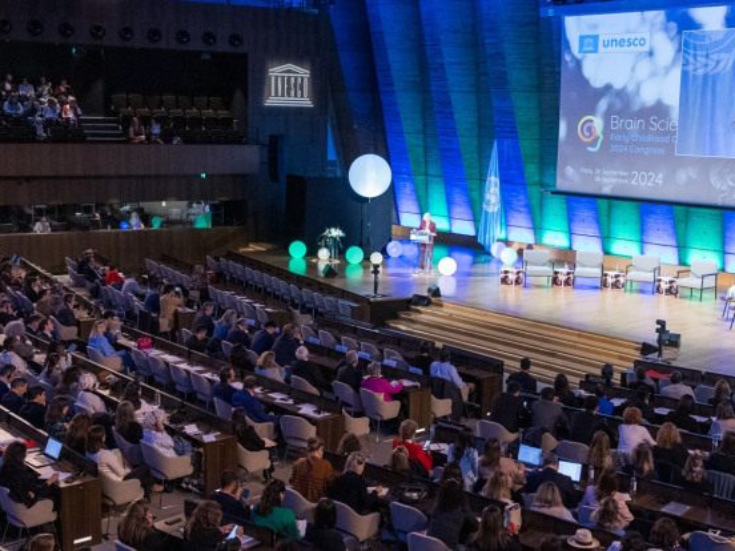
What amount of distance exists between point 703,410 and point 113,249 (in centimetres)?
1762

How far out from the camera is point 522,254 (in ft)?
77.1

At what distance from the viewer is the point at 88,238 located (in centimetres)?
2699

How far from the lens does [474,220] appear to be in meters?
28.1

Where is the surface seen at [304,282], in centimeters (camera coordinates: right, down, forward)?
(-114, 13, 2199)

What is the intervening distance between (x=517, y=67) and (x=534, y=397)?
532 inches

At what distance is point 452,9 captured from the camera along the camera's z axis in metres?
26.0

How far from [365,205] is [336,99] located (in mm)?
5203

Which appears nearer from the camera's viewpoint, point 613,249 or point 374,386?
point 374,386

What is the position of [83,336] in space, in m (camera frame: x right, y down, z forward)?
(-4.05, 0.86, 17.48)

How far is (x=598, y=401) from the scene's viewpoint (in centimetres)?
1270

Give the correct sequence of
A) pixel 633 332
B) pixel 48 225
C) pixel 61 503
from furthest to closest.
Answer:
1. pixel 48 225
2. pixel 633 332
3. pixel 61 503

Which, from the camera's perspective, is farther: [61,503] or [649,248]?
[649,248]

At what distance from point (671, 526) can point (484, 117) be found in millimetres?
19831

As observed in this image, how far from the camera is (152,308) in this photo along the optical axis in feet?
60.9

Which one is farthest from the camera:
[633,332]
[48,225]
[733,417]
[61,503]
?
[48,225]

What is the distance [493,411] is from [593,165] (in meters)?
11.8

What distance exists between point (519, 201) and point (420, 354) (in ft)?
40.3

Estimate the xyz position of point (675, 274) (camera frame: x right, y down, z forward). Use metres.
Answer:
(5.76, -0.01, 22.63)

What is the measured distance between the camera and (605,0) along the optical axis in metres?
22.8

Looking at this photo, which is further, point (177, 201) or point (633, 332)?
point (177, 201)

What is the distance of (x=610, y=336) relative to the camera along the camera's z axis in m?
17.3

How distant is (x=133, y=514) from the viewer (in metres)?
7.94
